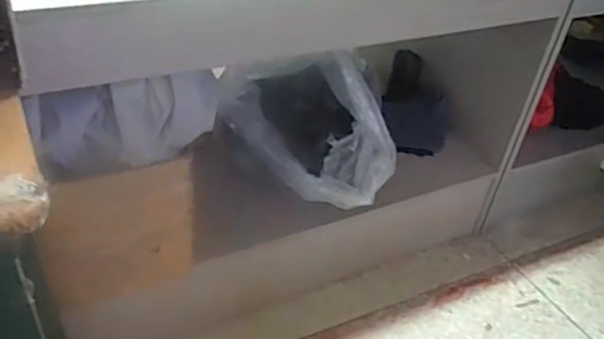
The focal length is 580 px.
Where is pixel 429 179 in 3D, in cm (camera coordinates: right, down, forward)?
(32.5, 2.5, 148.8)

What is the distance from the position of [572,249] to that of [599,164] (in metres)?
0.28

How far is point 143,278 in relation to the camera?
1057 millimetres

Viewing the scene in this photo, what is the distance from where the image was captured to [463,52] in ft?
4.95

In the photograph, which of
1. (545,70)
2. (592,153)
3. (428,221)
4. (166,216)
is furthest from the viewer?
(592,153)

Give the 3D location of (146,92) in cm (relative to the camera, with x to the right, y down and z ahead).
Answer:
(-23.7, -11.8, 88.1)

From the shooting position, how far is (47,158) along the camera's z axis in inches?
35.01

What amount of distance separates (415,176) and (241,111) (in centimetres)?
55.3

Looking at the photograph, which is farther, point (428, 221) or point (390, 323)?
point (428, 221)

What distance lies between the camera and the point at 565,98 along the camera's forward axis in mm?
1846

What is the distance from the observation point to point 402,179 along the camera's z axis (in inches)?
59.45

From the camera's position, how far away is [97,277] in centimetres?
98.9

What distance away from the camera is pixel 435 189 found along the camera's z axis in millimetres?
1471

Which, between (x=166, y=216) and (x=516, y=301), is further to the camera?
(x=516, y=301)

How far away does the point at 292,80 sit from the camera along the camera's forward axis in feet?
3.91

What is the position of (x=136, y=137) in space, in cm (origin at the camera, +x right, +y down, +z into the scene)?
(-25.4, -4.9, 88.6)

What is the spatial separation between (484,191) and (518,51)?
1.254 ft

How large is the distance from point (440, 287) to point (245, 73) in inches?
29.70

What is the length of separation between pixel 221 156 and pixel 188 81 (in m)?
0.42

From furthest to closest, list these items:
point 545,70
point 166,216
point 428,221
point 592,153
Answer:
point 592,153
point 428,221
point 545,70
point 166,216

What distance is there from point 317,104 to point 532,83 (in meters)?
0.55

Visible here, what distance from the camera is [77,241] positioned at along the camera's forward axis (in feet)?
3.08
